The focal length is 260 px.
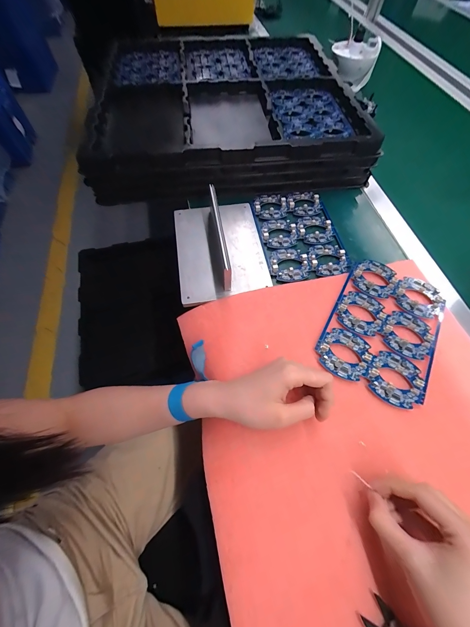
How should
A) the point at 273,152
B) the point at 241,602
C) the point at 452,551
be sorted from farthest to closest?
the point at 273,152 → the point at 241,602 → the point at 452,551

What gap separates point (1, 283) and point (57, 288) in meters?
0.224

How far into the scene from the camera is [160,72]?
0.585 m

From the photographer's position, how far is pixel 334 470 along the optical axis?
27.5cm

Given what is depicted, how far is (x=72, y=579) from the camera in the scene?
31.5cm

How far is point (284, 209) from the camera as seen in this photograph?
18.84 inches

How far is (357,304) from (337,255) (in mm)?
101

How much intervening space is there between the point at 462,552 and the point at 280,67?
877 millimetres

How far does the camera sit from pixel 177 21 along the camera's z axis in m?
0.848

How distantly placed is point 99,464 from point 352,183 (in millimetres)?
703

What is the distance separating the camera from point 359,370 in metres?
0.326

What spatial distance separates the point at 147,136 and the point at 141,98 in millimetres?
67

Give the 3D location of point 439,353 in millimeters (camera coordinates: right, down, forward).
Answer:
(271, 53, 338)

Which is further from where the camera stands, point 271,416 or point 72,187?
point 72,187

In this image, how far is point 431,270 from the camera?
22.26 inches

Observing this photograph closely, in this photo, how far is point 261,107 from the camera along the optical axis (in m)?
0.524

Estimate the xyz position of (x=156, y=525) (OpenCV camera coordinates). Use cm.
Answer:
(-14.0, 37.8, 45.5)

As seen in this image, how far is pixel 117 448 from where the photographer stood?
445 millimetres

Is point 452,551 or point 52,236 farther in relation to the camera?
point 52,236

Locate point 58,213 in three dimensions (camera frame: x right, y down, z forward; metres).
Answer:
(-0.913, -0.516, 1.324)

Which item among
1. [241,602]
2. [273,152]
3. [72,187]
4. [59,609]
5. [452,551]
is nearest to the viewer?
[452,551]

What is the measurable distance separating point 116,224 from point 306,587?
1434 millimetres
